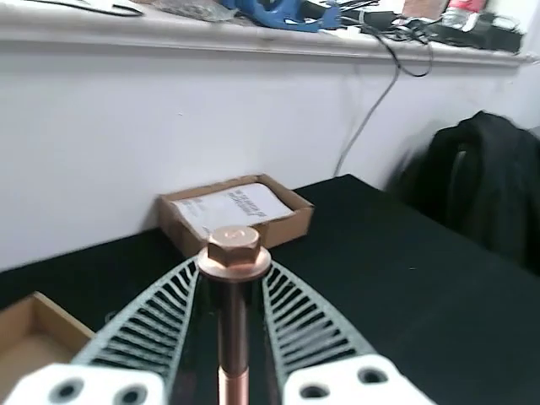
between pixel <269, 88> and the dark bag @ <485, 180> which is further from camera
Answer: The dark bag @ <485, 180>
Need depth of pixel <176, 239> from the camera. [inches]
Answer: 20.2 in
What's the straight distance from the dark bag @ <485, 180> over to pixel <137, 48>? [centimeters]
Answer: 75.8 cm
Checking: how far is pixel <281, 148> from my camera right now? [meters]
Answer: 0.671 m
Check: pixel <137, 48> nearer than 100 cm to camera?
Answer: Yep
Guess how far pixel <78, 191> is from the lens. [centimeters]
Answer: 44.3 cm
